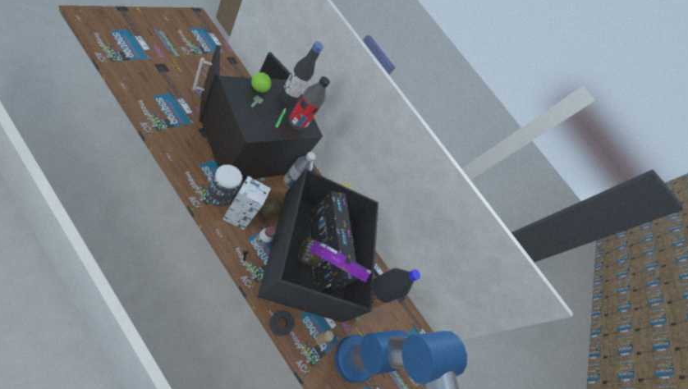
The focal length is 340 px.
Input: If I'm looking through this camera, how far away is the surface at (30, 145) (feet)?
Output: About 5.0 ft
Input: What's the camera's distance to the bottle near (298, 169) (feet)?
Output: About 3.9 ft
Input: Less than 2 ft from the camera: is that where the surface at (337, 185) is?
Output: No
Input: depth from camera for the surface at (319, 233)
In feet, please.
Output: About 3.8 ft
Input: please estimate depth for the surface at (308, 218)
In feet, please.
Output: About 4.1 ft
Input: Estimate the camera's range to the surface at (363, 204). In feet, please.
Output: About 4.1 ft
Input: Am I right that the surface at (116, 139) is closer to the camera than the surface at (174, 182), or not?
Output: No
